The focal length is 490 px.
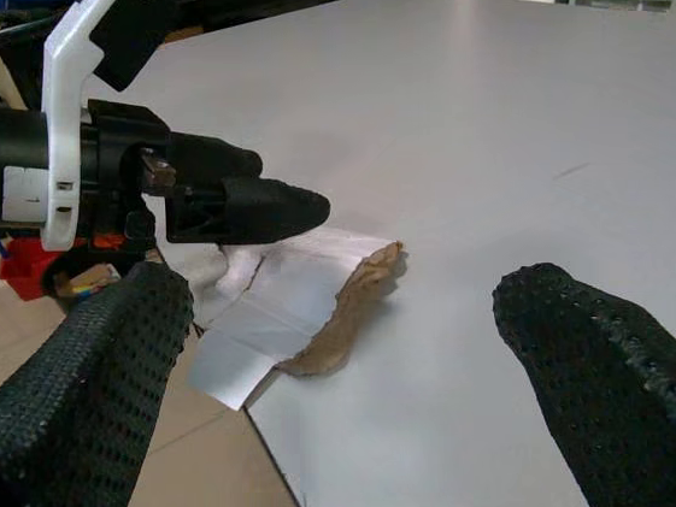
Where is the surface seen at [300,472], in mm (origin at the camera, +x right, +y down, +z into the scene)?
(-14, 81, 182)

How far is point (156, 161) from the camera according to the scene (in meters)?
0.174

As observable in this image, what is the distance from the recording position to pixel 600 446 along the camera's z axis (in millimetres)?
72

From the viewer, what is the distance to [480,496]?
0.163 meters

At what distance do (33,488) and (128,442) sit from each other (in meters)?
0.020

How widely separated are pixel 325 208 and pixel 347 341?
2.47 inches

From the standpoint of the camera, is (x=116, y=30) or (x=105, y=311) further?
(x=116, y=30)

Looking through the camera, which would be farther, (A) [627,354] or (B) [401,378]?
(B) [401,378]

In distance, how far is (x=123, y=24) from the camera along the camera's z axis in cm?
16.0

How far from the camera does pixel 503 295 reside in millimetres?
100

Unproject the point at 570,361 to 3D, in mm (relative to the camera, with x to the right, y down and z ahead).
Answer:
(37, 17, 79)

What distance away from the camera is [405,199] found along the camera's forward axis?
12.46 inches

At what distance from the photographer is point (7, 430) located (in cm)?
5.5

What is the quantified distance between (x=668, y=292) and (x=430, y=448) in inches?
5.37

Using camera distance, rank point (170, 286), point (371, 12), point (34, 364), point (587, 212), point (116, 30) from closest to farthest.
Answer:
point (34, 364)
point (170, 286)
point (116, 30)
point (587, 212)
point (371, 12)

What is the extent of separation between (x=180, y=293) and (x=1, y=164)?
4.43 inches

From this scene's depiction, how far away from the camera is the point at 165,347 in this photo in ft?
0.285

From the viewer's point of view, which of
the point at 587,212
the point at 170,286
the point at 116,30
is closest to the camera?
the point at 170,286

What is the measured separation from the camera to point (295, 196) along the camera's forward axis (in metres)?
0.214

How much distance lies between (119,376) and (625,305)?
7.6 centimetres

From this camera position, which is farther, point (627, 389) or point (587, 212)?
point (587, 212)

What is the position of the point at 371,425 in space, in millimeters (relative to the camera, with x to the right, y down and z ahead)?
(13, 67, 192)

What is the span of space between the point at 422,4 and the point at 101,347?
0.892 m
